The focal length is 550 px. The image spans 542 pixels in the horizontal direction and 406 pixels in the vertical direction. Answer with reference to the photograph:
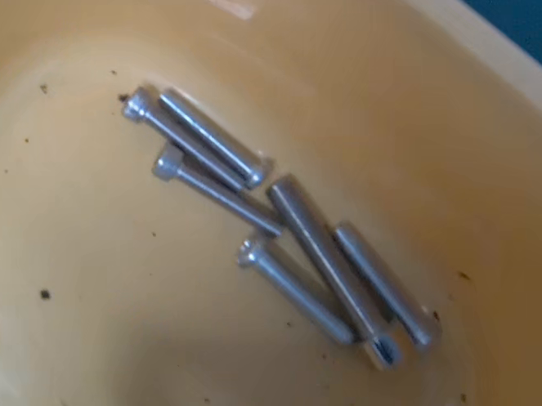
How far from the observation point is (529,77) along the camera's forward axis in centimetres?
11.6

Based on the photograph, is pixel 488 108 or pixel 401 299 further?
pixel 401 299

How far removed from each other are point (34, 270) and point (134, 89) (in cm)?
5.3

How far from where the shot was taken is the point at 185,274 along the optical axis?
146 mm

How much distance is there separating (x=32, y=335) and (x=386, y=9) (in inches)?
4.06

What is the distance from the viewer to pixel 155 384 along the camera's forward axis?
5.55 inches

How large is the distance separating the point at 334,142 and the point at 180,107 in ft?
0.13

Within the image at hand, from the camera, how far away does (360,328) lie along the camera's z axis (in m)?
0.16

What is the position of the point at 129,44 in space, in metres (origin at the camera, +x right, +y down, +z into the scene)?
(-0.038, -0.040, 0.144)

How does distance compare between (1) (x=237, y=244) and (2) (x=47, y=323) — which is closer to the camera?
(2) (x=47, y=323)

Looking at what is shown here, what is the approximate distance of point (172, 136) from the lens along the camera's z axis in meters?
0.14

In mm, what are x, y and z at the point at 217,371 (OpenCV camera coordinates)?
(-15, 40, 147)

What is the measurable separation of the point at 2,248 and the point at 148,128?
49 mm

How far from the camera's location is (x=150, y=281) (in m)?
0.14

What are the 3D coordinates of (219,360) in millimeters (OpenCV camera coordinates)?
(-14, 38, 148)

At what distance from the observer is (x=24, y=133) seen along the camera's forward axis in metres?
0.13

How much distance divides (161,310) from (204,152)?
4.0cm

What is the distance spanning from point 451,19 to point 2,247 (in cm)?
10.6

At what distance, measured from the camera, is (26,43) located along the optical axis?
12.3 centimetres

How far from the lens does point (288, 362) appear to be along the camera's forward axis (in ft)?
0.51
